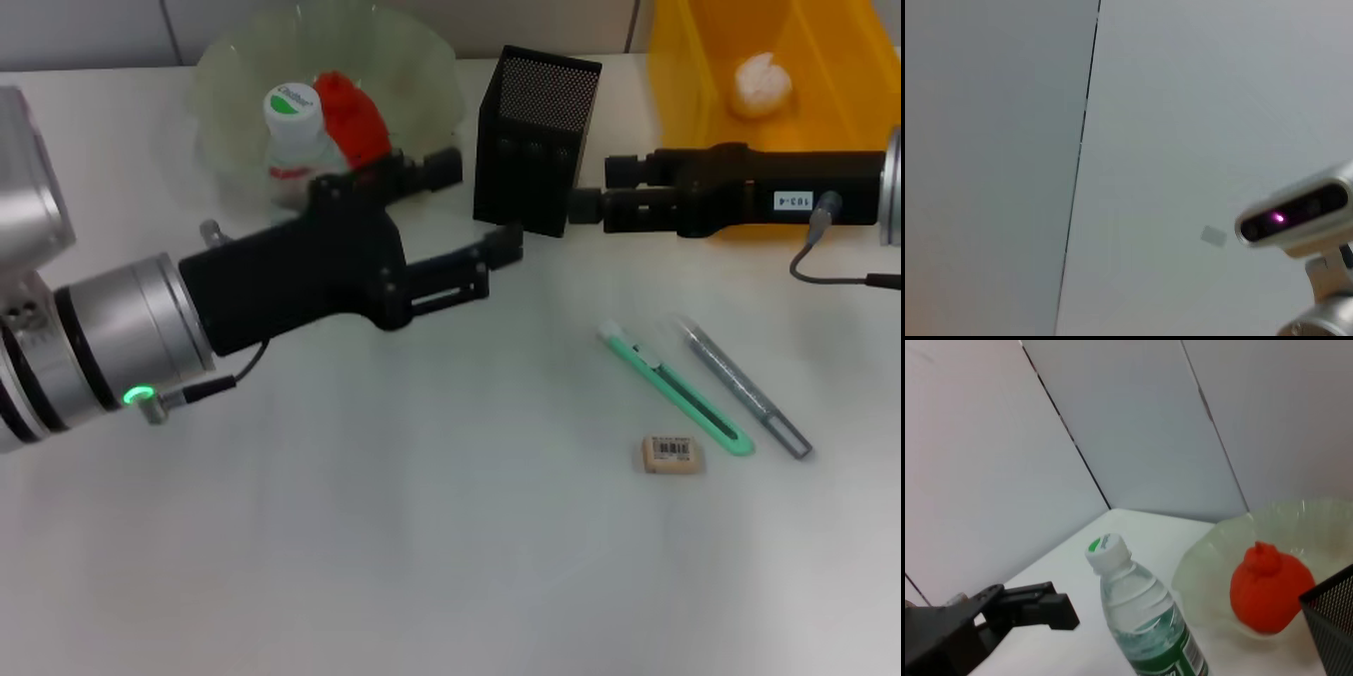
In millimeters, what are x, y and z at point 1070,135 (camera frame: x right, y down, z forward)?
(-79, -44, 817)

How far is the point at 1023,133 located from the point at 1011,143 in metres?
0.028

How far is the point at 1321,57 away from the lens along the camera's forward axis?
0.768 m

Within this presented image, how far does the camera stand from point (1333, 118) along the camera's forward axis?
757 millimetres

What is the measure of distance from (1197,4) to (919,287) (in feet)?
1.664

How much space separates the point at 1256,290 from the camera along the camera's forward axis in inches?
29.96

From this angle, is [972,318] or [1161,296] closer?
[972,318]

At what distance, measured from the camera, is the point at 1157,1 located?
32.98 inches

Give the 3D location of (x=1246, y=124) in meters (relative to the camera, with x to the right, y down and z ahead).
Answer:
(0.148, -0.055, 0.786)

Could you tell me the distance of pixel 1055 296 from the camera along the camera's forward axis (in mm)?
826

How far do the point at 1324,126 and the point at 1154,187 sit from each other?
0.725ft

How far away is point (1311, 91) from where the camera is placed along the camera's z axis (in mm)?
768

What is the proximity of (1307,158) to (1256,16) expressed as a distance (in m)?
0.192

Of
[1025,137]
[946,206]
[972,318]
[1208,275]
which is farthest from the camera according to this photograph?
[1208,275]

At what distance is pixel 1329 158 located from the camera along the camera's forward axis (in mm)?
753

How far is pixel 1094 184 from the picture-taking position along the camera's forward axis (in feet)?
2.745

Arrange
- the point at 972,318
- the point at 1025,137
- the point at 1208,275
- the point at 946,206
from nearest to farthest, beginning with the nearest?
the point at 946,206
the point at 972,318
the point at 1025,137
the point at 1208,275

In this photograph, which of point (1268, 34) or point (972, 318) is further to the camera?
point (1268, 34)

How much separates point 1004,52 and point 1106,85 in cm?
21.9

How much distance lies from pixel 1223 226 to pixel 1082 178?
0.203 meters

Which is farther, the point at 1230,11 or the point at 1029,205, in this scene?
the point at 1230,11

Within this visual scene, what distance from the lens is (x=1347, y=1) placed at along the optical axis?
30.20 inches

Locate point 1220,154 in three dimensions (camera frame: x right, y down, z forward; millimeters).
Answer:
(117, -17, 791)
